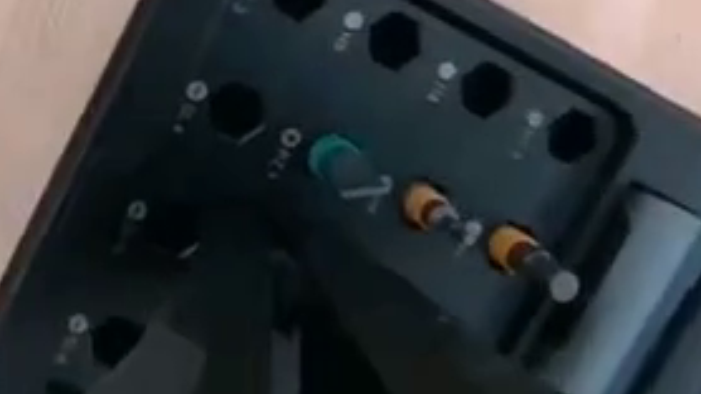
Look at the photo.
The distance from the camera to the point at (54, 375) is 12.1 cm.
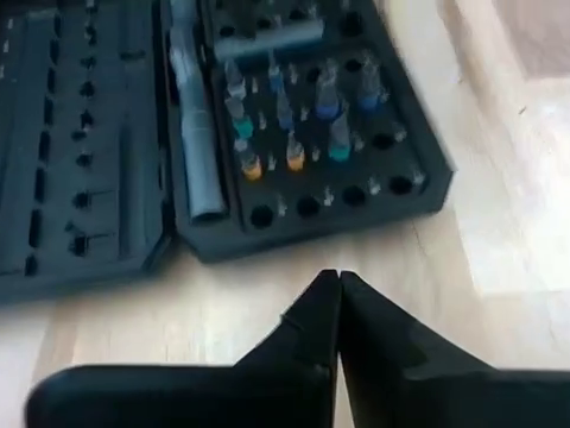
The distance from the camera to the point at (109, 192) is 14.5 cm.
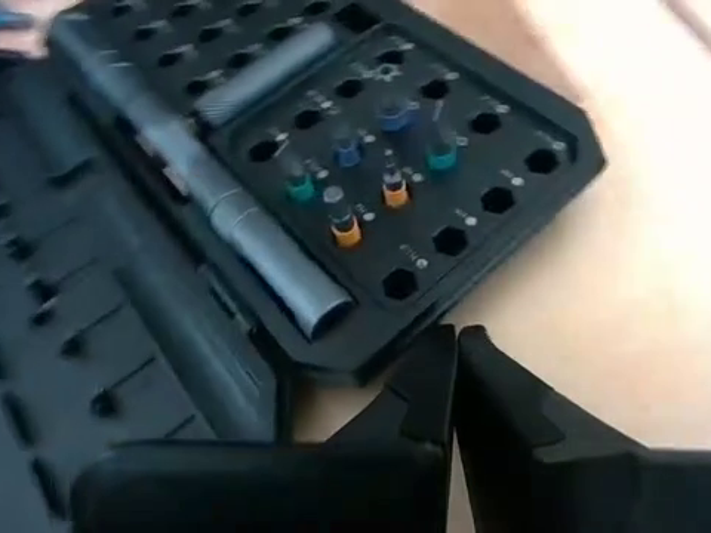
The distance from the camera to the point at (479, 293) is 11.8 cm.
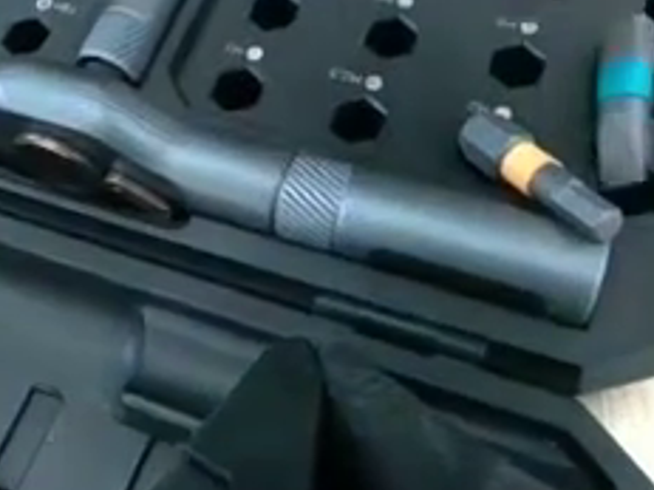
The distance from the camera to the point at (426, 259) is 12.1 cm.
